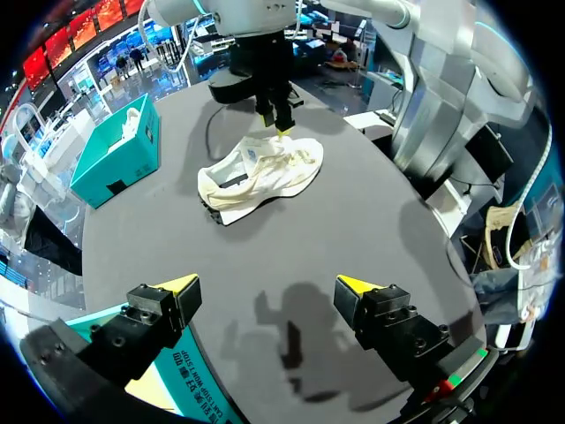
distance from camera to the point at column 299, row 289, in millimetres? The point at column 299, row 289 sits about 308 millimetres away.
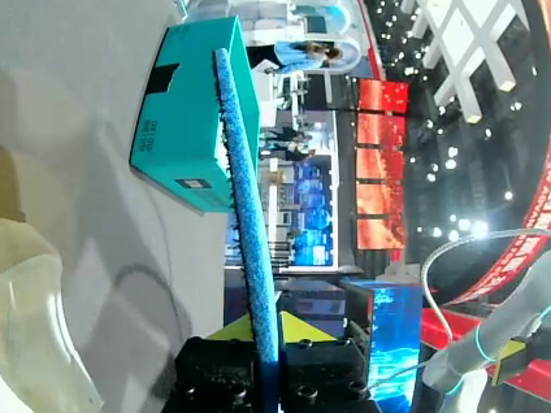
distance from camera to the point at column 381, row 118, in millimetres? The point at column 381, row 118 sits about 6313 millimetres away.
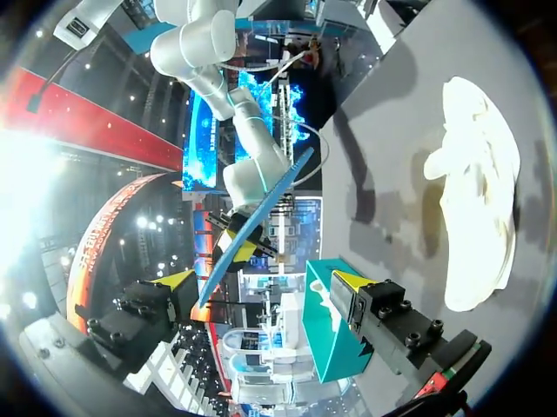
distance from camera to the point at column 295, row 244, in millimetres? The point at column 295, row 244 sits about 5215 millimetres away.
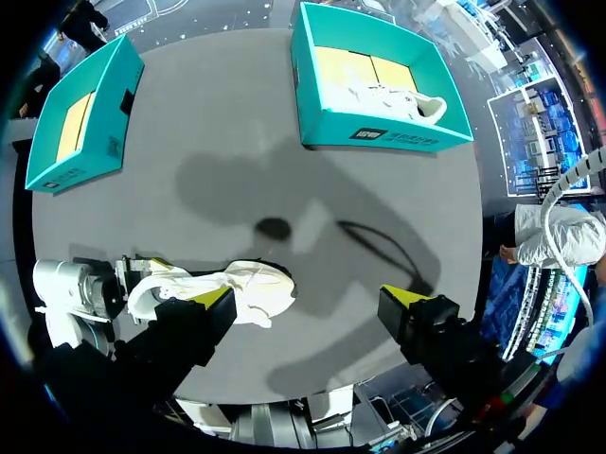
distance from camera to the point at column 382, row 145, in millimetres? The point at column 382, row 145 sits about 385 millimetres away.
